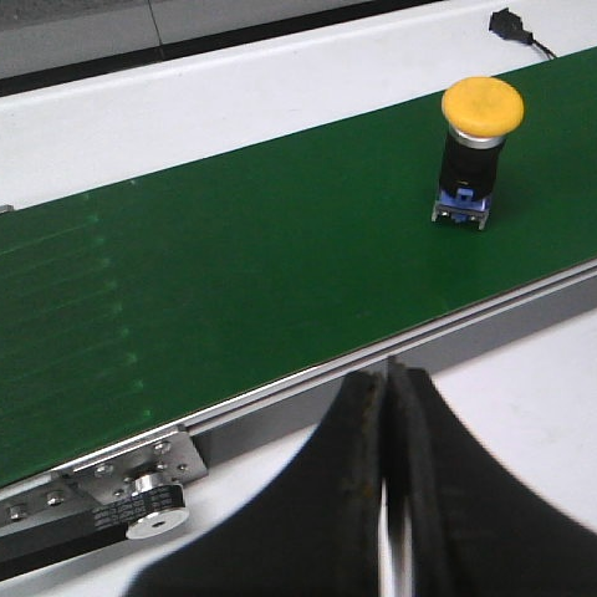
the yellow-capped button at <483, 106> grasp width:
36 millimeters
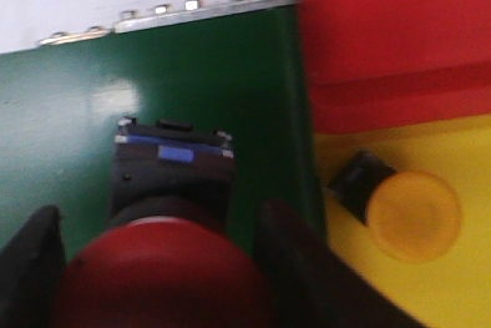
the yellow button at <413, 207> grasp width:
37 millimeters
